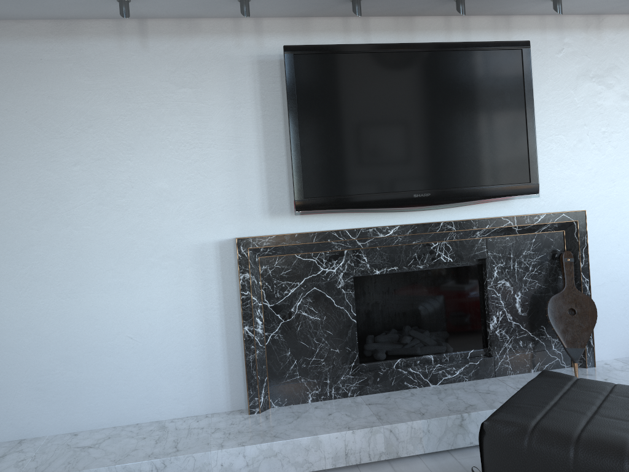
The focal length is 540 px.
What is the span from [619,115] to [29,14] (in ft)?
9.09

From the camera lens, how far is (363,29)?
2.52 meters

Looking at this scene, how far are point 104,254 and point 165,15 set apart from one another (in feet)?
3.44

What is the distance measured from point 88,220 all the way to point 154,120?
0.51 meters

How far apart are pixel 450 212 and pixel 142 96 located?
1.50 metres

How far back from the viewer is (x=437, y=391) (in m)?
2.47

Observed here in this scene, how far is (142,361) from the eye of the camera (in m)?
2.35

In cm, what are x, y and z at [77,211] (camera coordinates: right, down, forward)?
(-100, -1, 230)

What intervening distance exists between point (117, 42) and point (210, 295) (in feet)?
3.80

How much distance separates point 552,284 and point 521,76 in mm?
1008

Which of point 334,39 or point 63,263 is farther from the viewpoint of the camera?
point 334,39

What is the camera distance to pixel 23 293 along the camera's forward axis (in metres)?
2.26

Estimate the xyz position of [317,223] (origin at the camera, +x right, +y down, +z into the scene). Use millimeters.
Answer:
(13, 42, 2480)

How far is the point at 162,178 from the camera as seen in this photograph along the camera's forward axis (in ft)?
7.74

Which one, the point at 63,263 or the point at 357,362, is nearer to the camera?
the point at 63,263

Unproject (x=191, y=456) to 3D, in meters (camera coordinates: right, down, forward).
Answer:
(-0.45, 0.89, 2.01)

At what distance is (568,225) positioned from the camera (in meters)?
2.64

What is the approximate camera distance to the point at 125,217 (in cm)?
233

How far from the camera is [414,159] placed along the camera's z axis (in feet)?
8.00

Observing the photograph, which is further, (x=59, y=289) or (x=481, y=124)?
(x=481, y=124)

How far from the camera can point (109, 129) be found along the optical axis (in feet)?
7.61
